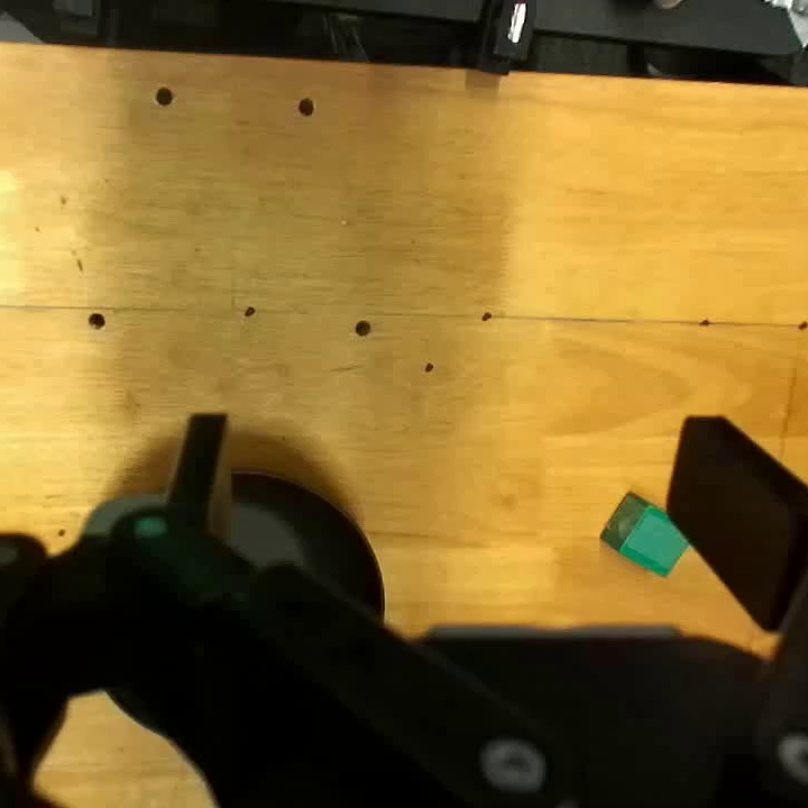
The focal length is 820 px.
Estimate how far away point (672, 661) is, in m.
0.09
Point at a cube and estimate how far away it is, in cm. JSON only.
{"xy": [645, 535], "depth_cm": 53.2}
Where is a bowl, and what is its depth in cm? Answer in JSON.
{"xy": [326, 539], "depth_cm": 51.2}
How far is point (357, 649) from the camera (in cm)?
8.3
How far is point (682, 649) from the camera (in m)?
0.09
